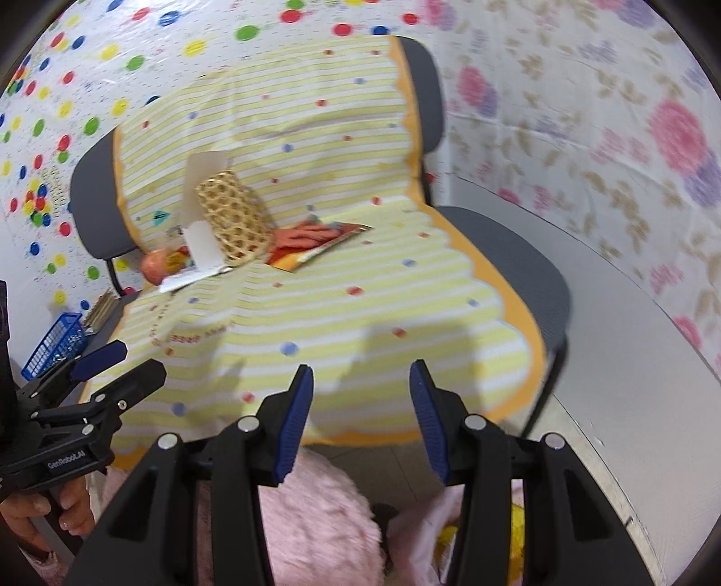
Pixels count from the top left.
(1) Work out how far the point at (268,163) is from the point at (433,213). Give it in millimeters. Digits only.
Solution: 286
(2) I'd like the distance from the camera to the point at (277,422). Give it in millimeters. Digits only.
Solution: 76
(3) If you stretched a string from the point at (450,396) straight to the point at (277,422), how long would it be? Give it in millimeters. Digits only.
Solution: 60
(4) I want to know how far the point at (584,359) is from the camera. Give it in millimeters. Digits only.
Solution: 463
